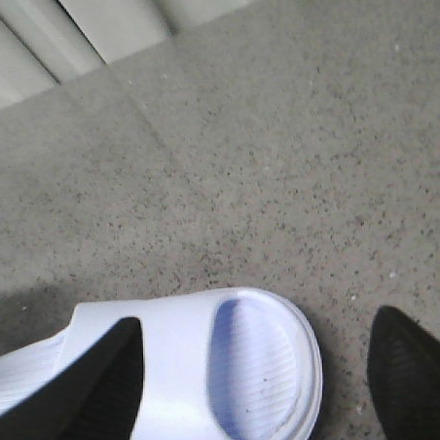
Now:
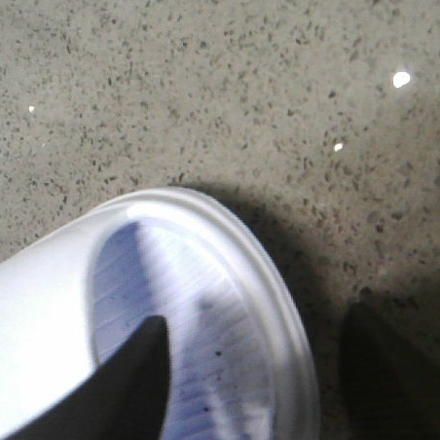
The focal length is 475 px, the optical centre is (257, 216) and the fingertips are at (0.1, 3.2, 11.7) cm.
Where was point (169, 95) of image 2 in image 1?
[266, 248]
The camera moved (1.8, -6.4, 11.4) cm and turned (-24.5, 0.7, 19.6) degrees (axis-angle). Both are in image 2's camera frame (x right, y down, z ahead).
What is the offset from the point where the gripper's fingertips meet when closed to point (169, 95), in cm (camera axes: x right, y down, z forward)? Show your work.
Same point in image 1: (266, 248)
Lens distortion: small
Without the rotation = (266, 248) rotated by (24.5, -0.7, -19.6) degrees = (235, 37)
Shift in x = 235 - 169 = 66 px
Pixels from centre = 235 - 257 = -22 px
Depth = (focal length * move right - pixels from centre * move ahead) / shift = (475 * 1.8 - (-22) * 11.4) / 66 = (855 - (-250.8)) / 66 = 1105.8 / 66 = 16.8 cm
Right of the camera = (x - centre x) * depth / focal length = (169 - 257) * 16.8 / 475 = -3.1 cm
Down from the camera = (y - centre y) * depth / focal length = (95 - 216) * 16.8 / 475 = -4.3 cm
From the fingertips = (right, down, depth) - fingertips = (-3.1, -4.3, 16.8) - (0.1, 3.2, 11.7) = (-3.2, -7.5, 5.1) cm
Between the fingers? no
